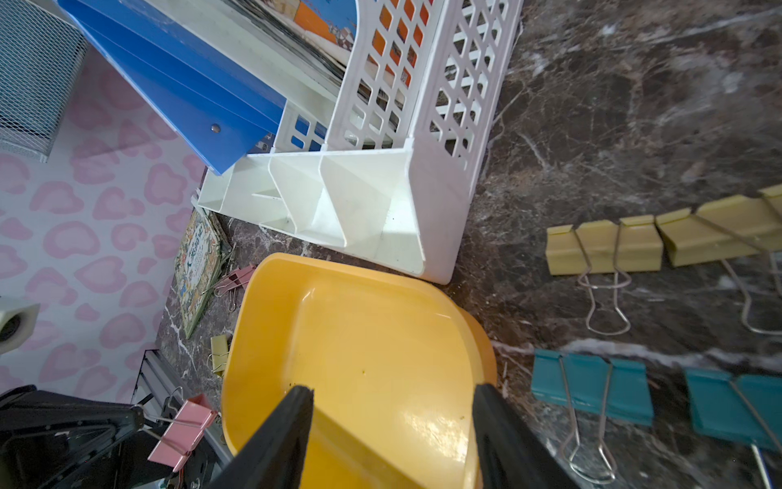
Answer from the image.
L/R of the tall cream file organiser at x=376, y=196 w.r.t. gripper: Left.
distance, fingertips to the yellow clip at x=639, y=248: 144 mm.
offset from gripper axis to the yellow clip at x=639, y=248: 127 mm right / 24 mm up.
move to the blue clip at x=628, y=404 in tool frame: 114 mm right / 33 mm down / 23 mm forward.
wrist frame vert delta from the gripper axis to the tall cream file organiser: 13 mm up.
